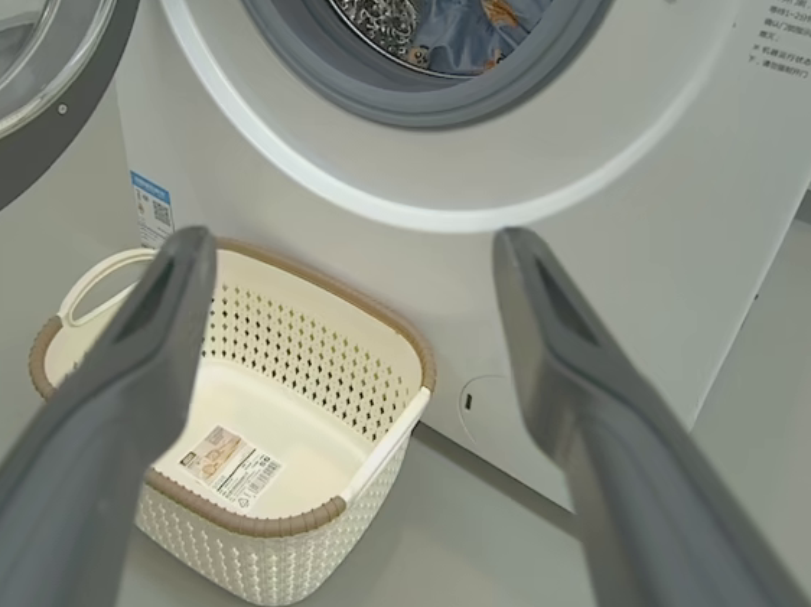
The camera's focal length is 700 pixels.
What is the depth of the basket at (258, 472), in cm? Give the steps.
Actual size: about 25.7 cm
Endpoints: (213, 580), (339, 285)
Size in the image = sqrt((339 - 213)^2 + (580 - 285)^2) = 321 px
Depth = focal length * actual size / size in the image = 700 * 25.7 / 321 = 56.0 cm
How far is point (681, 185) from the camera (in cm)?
41.5
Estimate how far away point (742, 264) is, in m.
0.41
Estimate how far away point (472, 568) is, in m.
0.58
